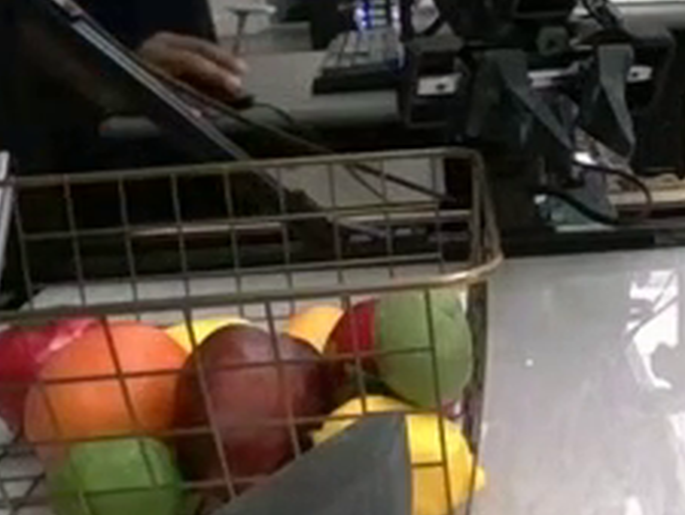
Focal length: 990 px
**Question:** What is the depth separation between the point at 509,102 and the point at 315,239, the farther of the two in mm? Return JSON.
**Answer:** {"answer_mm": 170}

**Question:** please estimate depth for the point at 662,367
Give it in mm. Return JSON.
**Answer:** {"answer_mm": 539}

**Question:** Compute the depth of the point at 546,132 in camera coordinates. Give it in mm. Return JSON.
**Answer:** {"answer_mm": 586}

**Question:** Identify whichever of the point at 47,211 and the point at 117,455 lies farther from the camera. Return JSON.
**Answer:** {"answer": "point at 47,211"}

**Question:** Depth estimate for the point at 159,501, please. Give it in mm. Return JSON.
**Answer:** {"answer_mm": 424}

